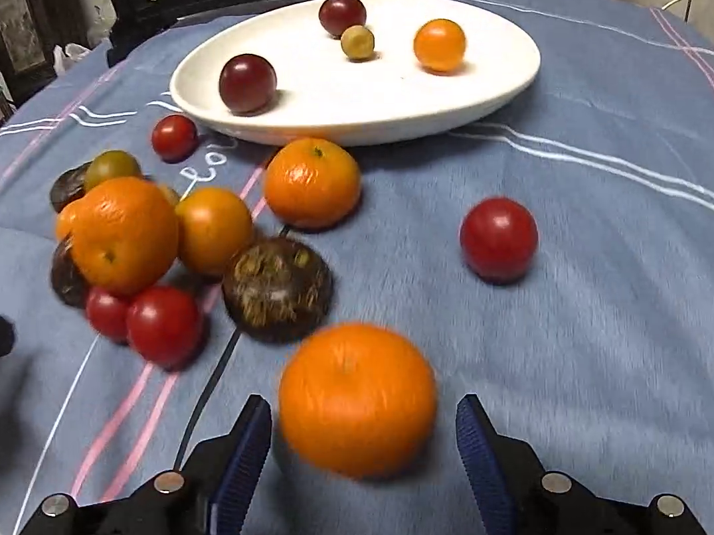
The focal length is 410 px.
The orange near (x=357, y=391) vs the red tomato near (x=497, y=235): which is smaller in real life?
the red tomato
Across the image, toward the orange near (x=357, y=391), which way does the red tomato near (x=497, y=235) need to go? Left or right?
left
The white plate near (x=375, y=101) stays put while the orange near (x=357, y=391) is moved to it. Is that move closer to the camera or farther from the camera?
farther
